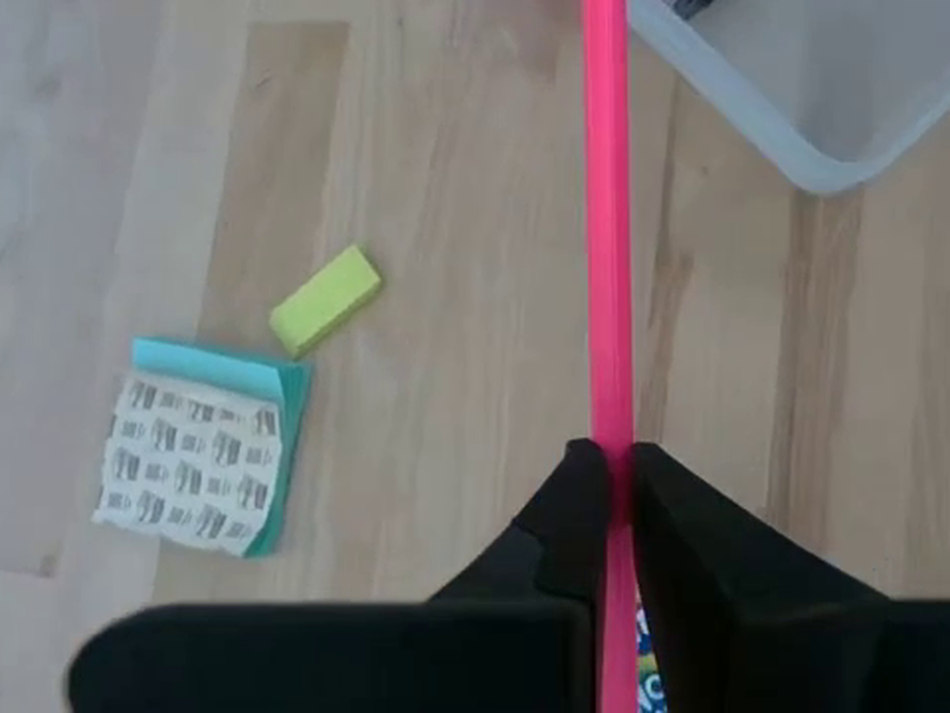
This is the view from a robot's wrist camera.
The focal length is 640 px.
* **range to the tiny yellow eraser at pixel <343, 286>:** 25cm
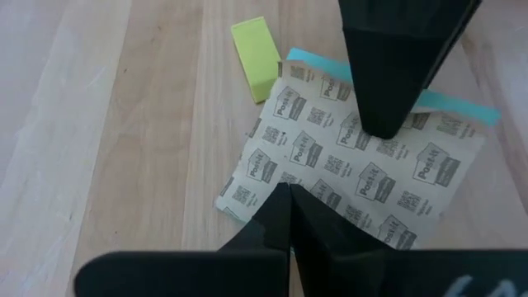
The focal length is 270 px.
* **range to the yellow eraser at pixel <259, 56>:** 12cm
